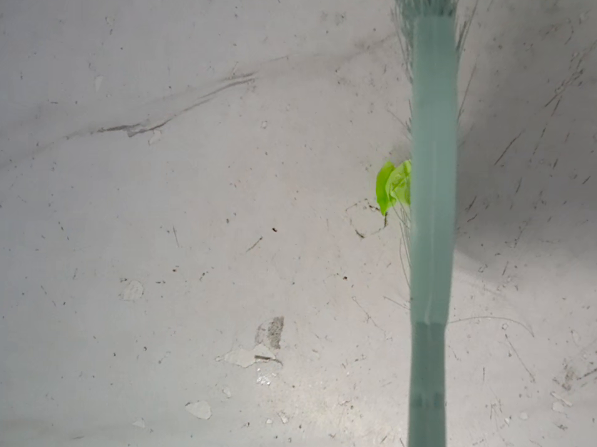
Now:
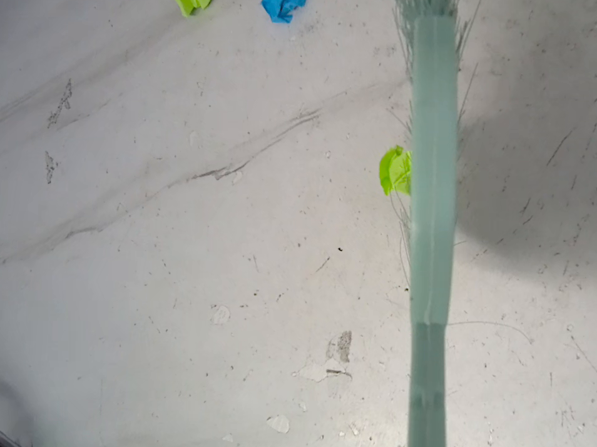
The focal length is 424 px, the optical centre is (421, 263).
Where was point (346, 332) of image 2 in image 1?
[278, 318]
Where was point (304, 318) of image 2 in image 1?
[231, 300]
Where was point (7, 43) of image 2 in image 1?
out of view
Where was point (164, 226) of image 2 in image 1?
[61, 183]
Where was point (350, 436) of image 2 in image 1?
[278, 423]
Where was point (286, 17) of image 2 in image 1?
out of view
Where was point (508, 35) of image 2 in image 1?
[465, 23]
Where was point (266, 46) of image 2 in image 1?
out of view
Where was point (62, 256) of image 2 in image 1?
out of view
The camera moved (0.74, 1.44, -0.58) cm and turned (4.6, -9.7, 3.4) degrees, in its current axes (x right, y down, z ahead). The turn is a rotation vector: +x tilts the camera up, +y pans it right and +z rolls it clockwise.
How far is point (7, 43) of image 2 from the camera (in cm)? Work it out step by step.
Same point in image 1: out of view, so can't triangulate
Depth by eye ≈ 42.1 cm
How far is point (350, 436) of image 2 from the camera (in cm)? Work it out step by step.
Same point in image 1: (278, 423)
Lens distortion: small, but non-square pixels can throw off triangulation
Depth by eye ≈ 26.2 cm
